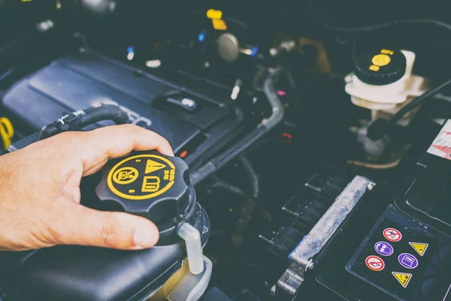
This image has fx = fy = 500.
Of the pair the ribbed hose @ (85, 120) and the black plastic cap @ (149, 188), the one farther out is the ribbed hose.
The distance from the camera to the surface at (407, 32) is 22.1 inches.
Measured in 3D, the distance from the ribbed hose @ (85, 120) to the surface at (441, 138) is 13.2 inches.
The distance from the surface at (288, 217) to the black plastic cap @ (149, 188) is 6.4 inches.
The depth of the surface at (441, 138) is 18.7 inches.
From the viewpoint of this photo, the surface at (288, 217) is 18.7 inches away.
